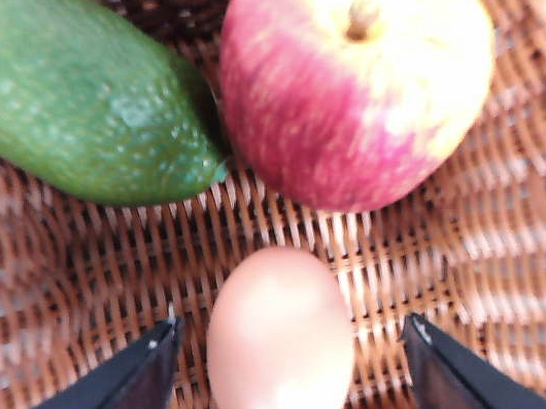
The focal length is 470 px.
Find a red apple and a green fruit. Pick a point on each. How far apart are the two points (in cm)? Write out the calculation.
Red apple: pixel (356, 73), depth ≈ 10.0 cm
Green fruit: pixel (68, 93), depth ≈ 11.4 cm
Offset across the image ≈ 6.8 cm
Depth offset = 11.4 − 10.0 = 1.4 cm
Distance = √(offset across the image² + depth offset²) = √(6.8² + 1.4²) = 6.9 cm
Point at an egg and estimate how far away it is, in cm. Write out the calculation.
Pixel: (280, 356)
Opposite edges: (207, 351), (352, 351)
Size in pixels = 352 − 207 = 145 px
Actual size ≈ 4.2 cm
Distance = focal length × actual size / size in pixels = 470 × 4.2 / 145 = 13.6 cm
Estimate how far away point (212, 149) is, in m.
0.137
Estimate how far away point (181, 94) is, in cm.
12.5
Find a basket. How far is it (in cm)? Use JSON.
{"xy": [498, 248], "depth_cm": 15.1}
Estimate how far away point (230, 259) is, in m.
0.167
